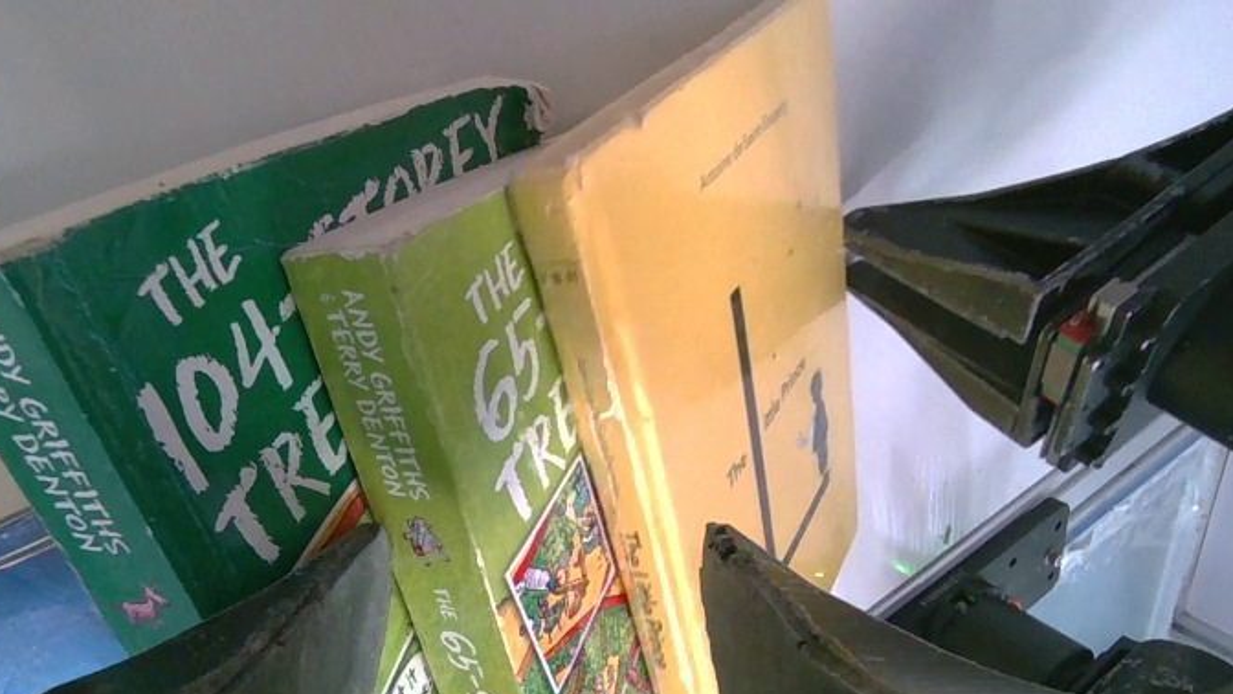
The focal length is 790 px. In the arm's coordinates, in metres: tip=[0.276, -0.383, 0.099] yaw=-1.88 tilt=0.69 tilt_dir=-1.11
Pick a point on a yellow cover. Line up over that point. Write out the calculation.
Yellow cover: at (679, 197)
Going straight down, the gripper lands at: (518, 515)
Gap right in the image ≈ 0.053 m
Gap up in the image ≈ 0.056 m
Image right, in the arm's axes = (cos(yaw), sin(yaw)) = (cos(-1.88), sin(-1.88)) = (-0.304, -0.953)
Image up, in the arm's axes = (-sin(yaw), cos(yaw)) = (0.953, -0.304)
Move = gap right × image right + gap up × image up = 0.053 × (-0.304, -0.953) + 0.056 × (0.953, -0.304) = (0.037, -0.068) m
Target = tip + move = (0.276, -0.383) + (0.037, -0.068) = (0.313, -0.451) m
Distance to move = √(0.037² + (-0.068)²) = 0.077 m
Lined up before moving (within 0.02 m)? 0.077 ≥ 0.02, so no
